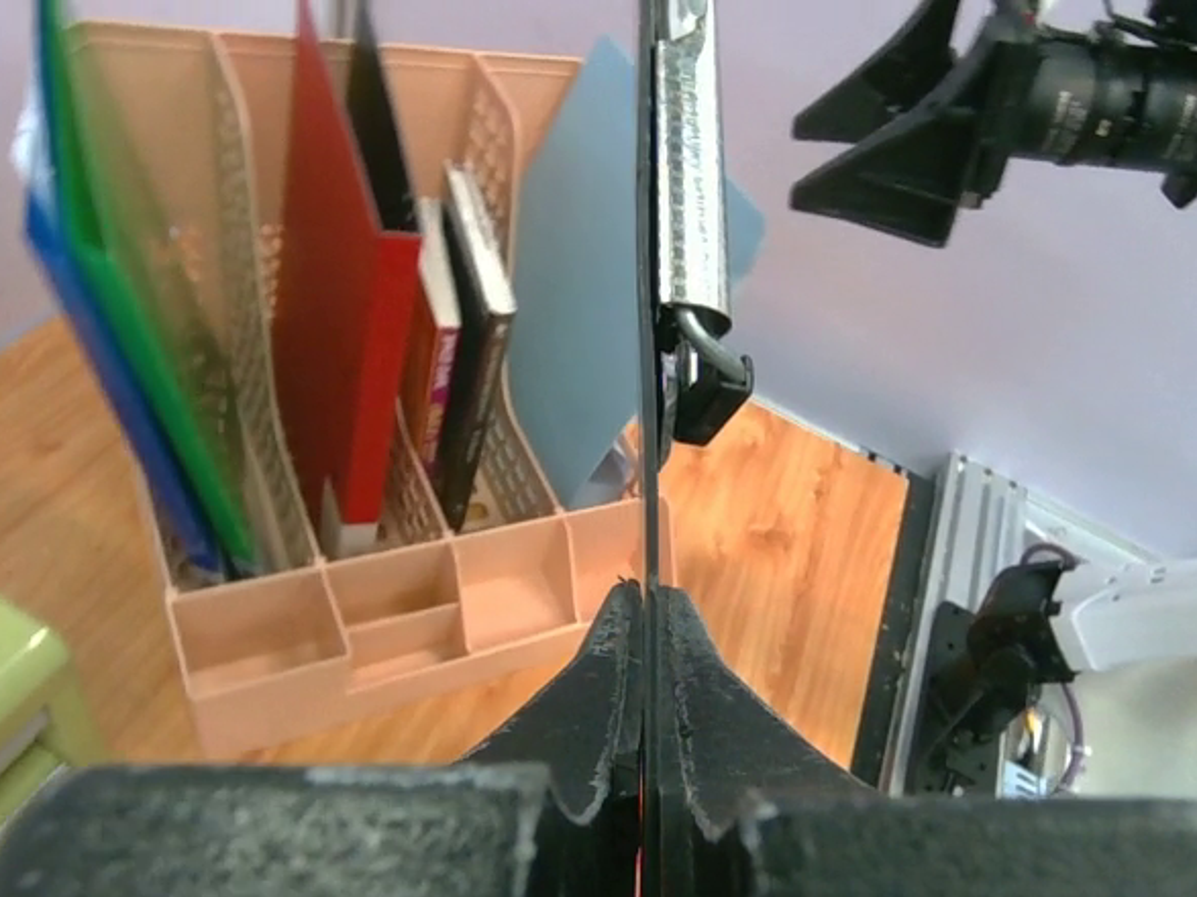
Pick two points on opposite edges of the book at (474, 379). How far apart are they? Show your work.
Real span ≈ 20.7 cm
Edges: (470, 498), (481, 195)
Span in the image = √((481 - 470)² + (498 - 195)²) = 303 px
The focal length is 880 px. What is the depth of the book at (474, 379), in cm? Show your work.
Depth = focal length × real span / span in the image = 880 × 20.7 / 303 = 60.1 cm
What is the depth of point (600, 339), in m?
0.616
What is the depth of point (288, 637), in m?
0.551
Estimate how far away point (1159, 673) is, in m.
0.822
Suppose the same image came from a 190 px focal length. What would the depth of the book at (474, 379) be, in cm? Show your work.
Depth = focal length × real span / span in the image = 190 × 20.7 / 303 = 13.0 cm
